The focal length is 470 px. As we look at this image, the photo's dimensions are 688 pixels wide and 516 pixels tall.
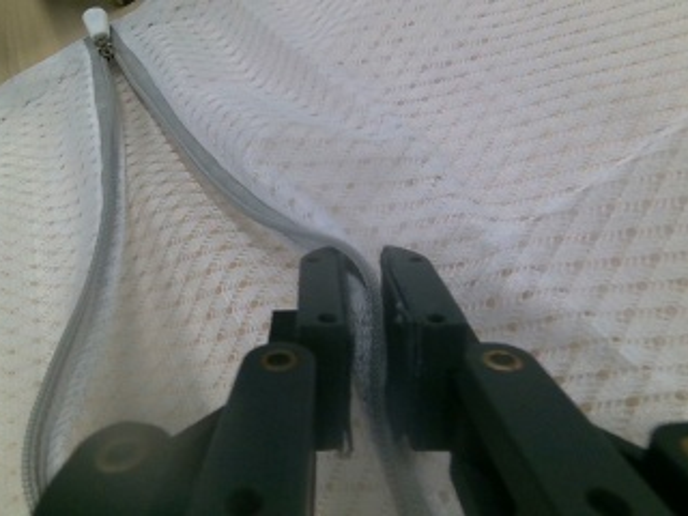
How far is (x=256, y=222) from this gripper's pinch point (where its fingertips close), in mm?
35

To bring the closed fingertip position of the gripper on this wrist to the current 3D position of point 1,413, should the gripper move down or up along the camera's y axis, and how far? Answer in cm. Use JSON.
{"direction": "down", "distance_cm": 3.3}

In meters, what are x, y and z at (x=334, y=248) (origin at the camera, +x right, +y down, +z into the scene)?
(-0.002, -0.002, 0.104)

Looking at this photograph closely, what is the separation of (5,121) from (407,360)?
21.7 centimetres

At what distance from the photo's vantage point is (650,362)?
0.318 ft

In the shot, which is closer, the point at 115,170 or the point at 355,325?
the point at 355,325

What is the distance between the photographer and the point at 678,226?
109 mm

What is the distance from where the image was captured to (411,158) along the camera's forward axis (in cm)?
13.6

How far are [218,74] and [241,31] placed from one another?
0.025 metres

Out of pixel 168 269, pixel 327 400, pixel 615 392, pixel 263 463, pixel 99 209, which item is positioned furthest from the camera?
pixel 99 209

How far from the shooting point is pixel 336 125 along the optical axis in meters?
0.149

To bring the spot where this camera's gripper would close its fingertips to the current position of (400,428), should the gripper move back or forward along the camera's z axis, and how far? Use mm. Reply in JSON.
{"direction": "back", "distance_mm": 30}

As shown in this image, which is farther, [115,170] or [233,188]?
[115,170]

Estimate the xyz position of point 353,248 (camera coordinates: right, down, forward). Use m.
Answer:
(0.002, -0.002, 0.112)

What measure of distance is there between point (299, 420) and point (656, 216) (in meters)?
0.100

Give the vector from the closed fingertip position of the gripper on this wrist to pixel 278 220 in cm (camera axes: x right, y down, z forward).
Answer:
(-2.0, -1.8, 1.0)

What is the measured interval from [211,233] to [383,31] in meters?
0.097

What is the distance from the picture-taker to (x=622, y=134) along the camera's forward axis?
124 mm

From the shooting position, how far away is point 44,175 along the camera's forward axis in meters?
0.175

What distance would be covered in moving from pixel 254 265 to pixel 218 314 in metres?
0.015

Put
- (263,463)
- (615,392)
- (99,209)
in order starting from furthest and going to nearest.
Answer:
(99,209) > (615,392) > (263,463)

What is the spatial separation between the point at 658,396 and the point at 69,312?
0.146m

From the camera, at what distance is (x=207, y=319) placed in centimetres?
10.9

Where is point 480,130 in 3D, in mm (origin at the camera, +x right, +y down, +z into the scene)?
(39, -37, 135)

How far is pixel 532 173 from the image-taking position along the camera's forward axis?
0.125m

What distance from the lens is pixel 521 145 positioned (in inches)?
5.10

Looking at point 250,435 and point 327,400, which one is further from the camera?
point 327,400
